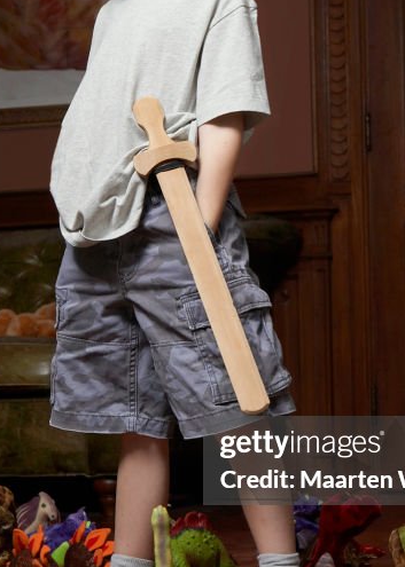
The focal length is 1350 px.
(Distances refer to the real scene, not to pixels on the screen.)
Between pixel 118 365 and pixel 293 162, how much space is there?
8.17 feet

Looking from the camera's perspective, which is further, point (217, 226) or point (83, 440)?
point (83, 440)

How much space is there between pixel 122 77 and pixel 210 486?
211 cm

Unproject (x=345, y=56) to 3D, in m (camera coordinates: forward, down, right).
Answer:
(4.32, -0.73, 0.46)

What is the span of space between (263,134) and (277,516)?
8.61 feet

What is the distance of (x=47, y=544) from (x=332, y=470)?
2111 mm

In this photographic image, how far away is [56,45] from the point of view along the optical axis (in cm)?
463

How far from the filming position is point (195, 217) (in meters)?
1.81

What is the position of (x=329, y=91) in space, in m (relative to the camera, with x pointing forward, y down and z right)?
(4.33, -0.62, 0.41)

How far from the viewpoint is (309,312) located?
4339mm

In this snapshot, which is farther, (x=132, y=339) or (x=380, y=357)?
(x=380, y=357)

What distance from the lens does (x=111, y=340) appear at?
1937 mm

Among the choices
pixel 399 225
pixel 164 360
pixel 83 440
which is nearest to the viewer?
pixel 164 360

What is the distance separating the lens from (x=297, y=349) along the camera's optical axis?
171 inches

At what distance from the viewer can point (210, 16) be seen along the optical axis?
74.5 inches

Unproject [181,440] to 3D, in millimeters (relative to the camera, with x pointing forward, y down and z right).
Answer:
(3629, 420, -55)

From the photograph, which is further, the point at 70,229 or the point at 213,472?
the point at 213,472

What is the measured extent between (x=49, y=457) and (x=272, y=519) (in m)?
1.67

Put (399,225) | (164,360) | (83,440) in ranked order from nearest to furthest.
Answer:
(164,360), (83,440), (399,225)

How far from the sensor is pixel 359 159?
431cm

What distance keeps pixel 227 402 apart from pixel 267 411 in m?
0.06

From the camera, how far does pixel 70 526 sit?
228 cm

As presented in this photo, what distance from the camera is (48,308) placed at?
407 centimetres
